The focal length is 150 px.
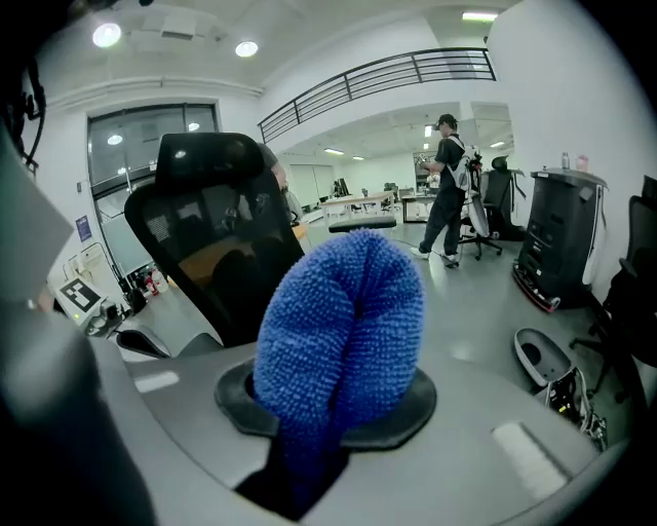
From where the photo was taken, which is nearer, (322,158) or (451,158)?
(451,158)

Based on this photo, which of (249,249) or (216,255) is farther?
(249,249)

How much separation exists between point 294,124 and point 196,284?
4.82 metres

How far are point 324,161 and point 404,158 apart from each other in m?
3.39

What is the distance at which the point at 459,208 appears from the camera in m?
1.28

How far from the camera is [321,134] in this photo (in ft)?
10.48

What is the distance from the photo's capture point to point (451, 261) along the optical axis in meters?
1.51

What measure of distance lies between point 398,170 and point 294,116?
4.71 meters

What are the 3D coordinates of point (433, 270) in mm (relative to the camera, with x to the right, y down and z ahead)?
(1112, 136, 1463)

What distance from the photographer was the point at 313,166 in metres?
5.82

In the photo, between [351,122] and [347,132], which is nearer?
[351,122]

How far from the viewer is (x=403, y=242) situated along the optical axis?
2.24 meters

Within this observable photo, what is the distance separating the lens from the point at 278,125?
3.60m

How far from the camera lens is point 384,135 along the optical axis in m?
3.71

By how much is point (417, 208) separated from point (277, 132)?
438.3cm

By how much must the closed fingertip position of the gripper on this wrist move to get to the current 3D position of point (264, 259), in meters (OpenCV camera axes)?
(-0.210, -0.048, 0.394)

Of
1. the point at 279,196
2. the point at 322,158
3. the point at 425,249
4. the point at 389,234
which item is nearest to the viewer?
the point at 279,196

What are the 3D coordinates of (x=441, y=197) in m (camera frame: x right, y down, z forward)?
(1.137, -0.605, 1.303)

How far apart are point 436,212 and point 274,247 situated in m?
1.62

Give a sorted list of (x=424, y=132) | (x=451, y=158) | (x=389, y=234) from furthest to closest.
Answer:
(x=424, y=132)
(x=389, y=234)
(x=451, y=158)

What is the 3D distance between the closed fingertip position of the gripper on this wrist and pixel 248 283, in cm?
41.1

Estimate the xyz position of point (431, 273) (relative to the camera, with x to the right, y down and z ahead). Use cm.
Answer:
(106.1, 16.4, 142.9)

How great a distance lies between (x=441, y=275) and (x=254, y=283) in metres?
1.64

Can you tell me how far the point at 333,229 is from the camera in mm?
572

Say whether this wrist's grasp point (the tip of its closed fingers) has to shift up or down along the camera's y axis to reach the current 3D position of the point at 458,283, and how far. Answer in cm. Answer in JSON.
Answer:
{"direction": "down", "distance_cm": 18.1}

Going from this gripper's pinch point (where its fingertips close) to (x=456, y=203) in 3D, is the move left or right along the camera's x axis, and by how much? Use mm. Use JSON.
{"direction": "right", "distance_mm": 1276}

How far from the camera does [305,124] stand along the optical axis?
3.21 meters
